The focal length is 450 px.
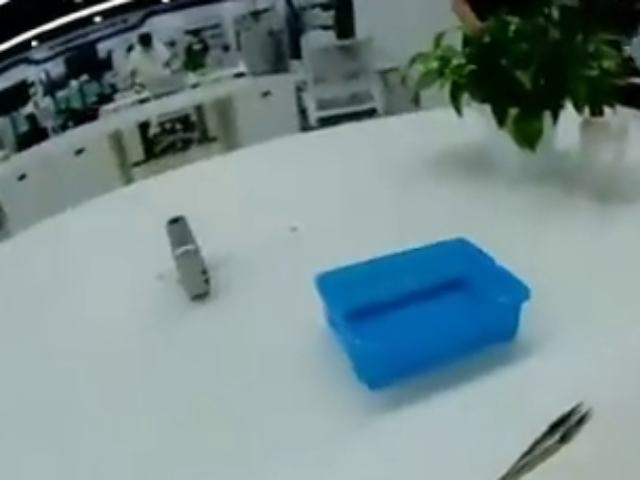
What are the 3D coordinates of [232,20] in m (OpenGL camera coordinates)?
(-1.144, 2.725, -4.940)

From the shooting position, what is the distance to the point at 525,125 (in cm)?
66.9

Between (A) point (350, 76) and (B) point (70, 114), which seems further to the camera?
(B) point (70, 114)

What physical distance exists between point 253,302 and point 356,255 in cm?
14.2

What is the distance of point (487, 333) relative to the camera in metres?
0.36

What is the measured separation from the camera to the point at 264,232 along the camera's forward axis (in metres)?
0.65

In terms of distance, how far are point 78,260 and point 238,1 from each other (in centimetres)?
518.9

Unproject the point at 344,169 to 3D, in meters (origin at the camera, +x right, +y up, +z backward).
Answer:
(0.044, 0.137, -0.857)

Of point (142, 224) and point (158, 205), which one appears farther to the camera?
point (158, 205)

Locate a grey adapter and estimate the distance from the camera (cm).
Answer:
(186,260), 49.6 cm

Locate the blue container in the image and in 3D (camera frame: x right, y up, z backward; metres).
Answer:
(420, 308), at (0.101, -0.069, -0.436)

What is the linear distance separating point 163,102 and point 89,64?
278.5 centimetres

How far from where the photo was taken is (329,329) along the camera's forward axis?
432 millimetres

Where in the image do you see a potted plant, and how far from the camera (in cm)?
(518, 70), 61.0 cm

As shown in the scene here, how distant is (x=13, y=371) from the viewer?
0.45 meters

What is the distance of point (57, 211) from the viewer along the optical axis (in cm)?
237.0

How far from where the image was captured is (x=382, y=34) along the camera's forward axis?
131.60 inches

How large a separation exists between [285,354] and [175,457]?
142 mm

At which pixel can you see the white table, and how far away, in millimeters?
(222, 470), 299 millimeters

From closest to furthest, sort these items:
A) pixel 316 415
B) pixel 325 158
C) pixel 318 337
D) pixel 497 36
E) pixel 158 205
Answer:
pixel 316 415 < pixel 318 337 < pixel 497 36 < pixel 158 205 < pixel 325 158

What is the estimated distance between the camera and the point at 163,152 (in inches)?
183.89
